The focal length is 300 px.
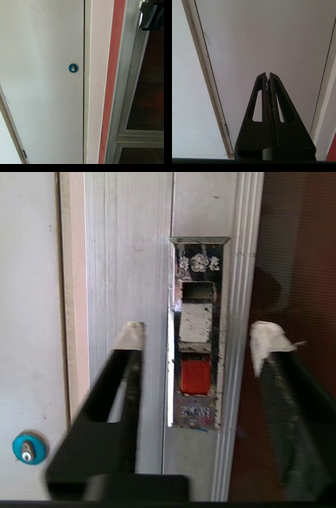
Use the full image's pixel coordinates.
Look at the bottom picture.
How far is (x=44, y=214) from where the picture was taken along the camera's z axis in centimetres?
34.5

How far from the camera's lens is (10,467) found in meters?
0.43

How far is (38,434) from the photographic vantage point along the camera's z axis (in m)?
0.41

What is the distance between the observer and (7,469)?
427mm

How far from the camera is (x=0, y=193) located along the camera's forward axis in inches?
13.28

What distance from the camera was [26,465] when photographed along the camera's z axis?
1.405 ft

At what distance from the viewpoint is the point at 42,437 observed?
41.1 centimetres
